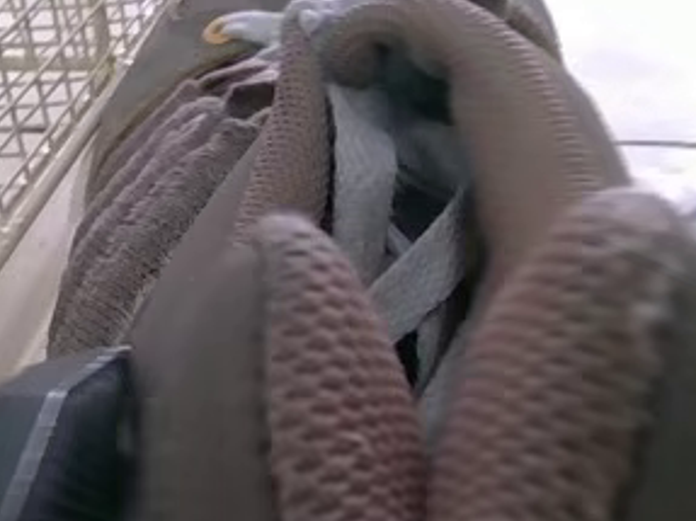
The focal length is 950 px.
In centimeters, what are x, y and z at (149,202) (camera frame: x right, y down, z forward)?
(-2.5, -0.7, 12.1)

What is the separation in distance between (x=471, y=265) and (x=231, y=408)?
0.03m

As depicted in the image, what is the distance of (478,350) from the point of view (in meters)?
0.06

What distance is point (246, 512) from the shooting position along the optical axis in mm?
59

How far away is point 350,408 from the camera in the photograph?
0.202ft

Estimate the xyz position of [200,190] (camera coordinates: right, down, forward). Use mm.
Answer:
(-18, -8, 117)

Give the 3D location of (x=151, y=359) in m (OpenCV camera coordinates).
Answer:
(-0.017, 0.009, 0.081)

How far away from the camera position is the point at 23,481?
0.06 metres

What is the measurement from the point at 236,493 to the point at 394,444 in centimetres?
1.1

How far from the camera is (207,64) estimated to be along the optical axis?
14.6 centimetres

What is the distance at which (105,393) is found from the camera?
0.260 ft

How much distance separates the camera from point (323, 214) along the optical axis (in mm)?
92

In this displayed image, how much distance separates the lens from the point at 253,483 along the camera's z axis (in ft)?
0.20

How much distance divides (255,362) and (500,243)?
2.5 cm

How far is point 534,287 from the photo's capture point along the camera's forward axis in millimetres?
63
